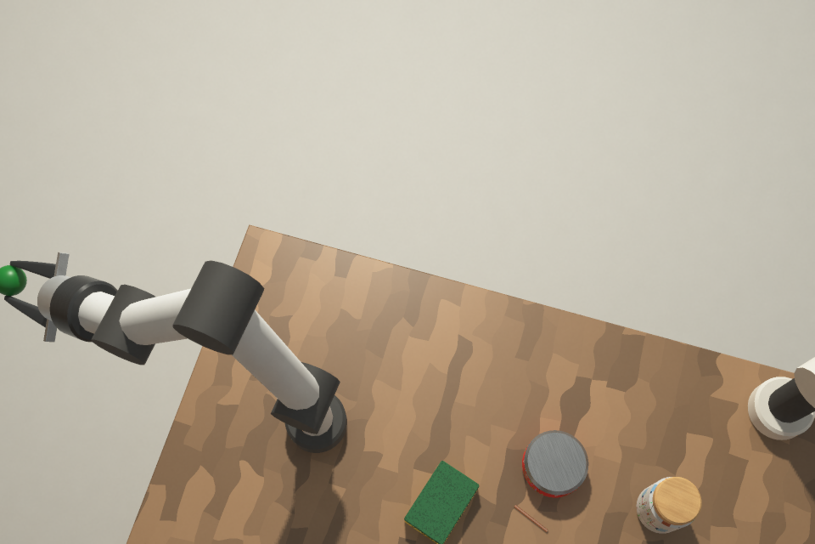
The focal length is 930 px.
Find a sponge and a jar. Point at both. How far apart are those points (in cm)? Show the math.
Sponge: pixel (441, 503), depth ≈ 121.1 cm
Jar: pixel (669, 505), depth ≈ 114.1 cm
Difference in the image plane ≈ 27.8 cm
Depth difference = 121.1 − 114.1 = 7.0 cm
Straight-line distance = √(difference in the image plane² + depth difference²) = √(27.8² + 7.0²) = 28.7 cm
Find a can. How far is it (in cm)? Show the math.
Location: (554, 463)
Edges: (531, 440), (578, 487)
Size in the image = √((578 − 531)² + (487 − 440)²) = 66 px
Physical size ≈ 8.4 cm
Distance = focal length × physical size / size in the image = 930 × 8.4 / 66 = 118.4 cm
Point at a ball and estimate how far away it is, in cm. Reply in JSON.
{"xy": [12, 280], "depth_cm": 117.5}
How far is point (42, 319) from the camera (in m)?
1.128
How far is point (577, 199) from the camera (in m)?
2.329
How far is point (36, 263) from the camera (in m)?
1.146
